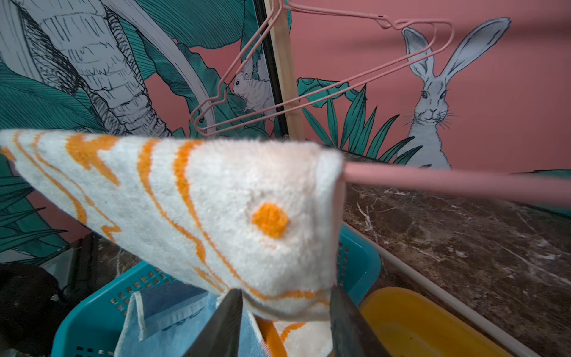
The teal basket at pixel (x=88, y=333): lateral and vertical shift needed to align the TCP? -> 25.9 cm left, 19.4 cm down
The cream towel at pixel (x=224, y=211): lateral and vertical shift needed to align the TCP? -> 2.2 cm left, 4.5 cm up
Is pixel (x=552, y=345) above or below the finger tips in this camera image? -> Below
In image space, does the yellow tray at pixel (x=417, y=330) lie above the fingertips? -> No
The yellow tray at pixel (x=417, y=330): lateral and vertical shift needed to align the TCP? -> 16.8 cm right, 17.8 cm down
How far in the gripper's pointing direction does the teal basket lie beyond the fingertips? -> About 8.8 cm
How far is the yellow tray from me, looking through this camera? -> About 25.1 cm
